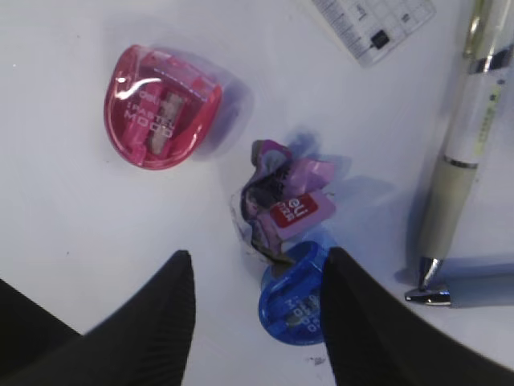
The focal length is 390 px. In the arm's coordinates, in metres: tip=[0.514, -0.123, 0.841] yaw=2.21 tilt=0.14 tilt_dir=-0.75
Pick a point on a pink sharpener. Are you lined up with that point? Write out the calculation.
Pink sharpener: pixel (161, 108)
Spot straight below the gripper: (258, 240)
Error right in the picture ≈ -0.036 m
Error up in the picture ≈ 0.037 m
Picture right, in the arm's axes = (cos(yaw), sin(yaw)) = (cos(2.21), sin(2.21)) = (-0.597, 0.803)
Picture up, in the arm's axes = (-sin(yaw), cos(yaw)) = (-0.803, -0.597)
Move = error right × picture right + error up × picture up = -0.036 × (-0.597, 0.803) + 0.037 × (-0.803, -0.597) = (-0.008, -0.051) m
New position = tip + move = (0.514, -0.123) + (-0.008, -0.051) = (0.506, -0.174) m
Length of the move = √((-0.008)² + (-0.051)²) = 0.052 m
Lined up (within 0.02 m)? 0.052 ≥ 0.02, so no
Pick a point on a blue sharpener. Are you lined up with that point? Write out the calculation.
Blue sharpener: pixel (295, 296)
Spot straight below the gripper: (258, 240)
Error right in the picture ≈ 0.014 m
Error up in the picture ≈ -0.034 m
Picture right, in the arm's axes = (cos(yaw), sin(yaw)) = (cos(2.21), sin(2.21)) = (-0.597, 0.803)
Picture up, in the arm's axes = (-sin(yaw), cos(yaw)) = (-0.803, -0.597)
Move = error right × picture right + error up × picture up = 0.014 × (-0.597, 0.803) + (-0.034) × (-0.803, -0.597) = (0.019, 0.032) m
New position = tip + move = (0.514, -0.123) + (0.019, 0.032) = (0.533, -0.091) m
Length of the move = √(0.019² + 0.032²) = 0.037 m
Lined up (within 0.02 m)? 0.037 ≥ 0.02, so no
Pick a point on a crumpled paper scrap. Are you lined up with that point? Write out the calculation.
Crumpled paper scrap: pixel (277, 206)
Spot straight below the gripper: (258, 240)
Error right in the picture ≈ 0.006 m
Error up in the picture ≈ 0.008 m
Picture right, in the arm's axes = (cos(yaw), sin(yaw)) = (cos(2.21), sin(2.21)) = (-0.597, 0.803)
Picture up, in the arm's axes = (-sin(yaw), cos(yaw)) = (-0.803, -0.597)
Move = error right × picture right + error up × picture up = 0.006 × (-0.597, 0.803) + 0.008 × (-0.803, -0.597) = (-0.010, 0.000) m
New position = tip + move = (0.514, -0.123) + (-0.010, 0.000) = (0.504, -0.123) m
Length of the move = √((-0.010)² + 0.000²) = 0.010 m
Lined up (within 0.02 m)? 0.010 < 0.02, so yes
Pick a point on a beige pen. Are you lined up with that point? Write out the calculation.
Beige pen: pixel (470, 144)
Spot straight below the gripper: (258, 240)
Error right in the picture ≈ 0.072 m
Error up in the picture ≈ 0.026 m
Picture right, in the arm's axes = (cos(yaw), sin(yaw)) = (cos(2.21), sin(2.21)) = (-0.597, 0.803)
Picture up, in the arm's axes = (-sin(yaw), cos(yaw)) = (-0.803, -0.597)
Move = error right × picture right + error up × picture up = 0.072 × (-0.597, 0.803) + 0.026 × (-0.803, -0.597) = (-0.064, 0.042) m
New position = tip + move = (0.514, -0.123) + (-0.064, 0.042) = (0.450, -0.081) m
Length of the move = √((-0.064)² + 0.042²) = 0.077 m
Lined up (within 0.02 m)? 0.077 ≥ 0.02, so no
